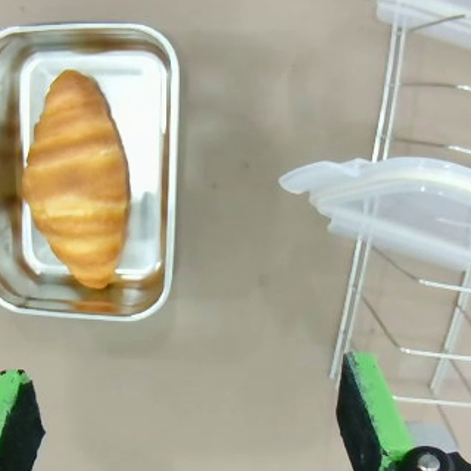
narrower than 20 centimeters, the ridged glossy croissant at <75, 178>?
Yes
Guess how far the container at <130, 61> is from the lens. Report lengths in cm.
35.2 centimeters
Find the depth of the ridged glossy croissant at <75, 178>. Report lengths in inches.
12.9 inches
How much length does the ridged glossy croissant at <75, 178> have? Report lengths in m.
0.138 meters
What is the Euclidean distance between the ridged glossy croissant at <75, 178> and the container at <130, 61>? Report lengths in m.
0.093 meters
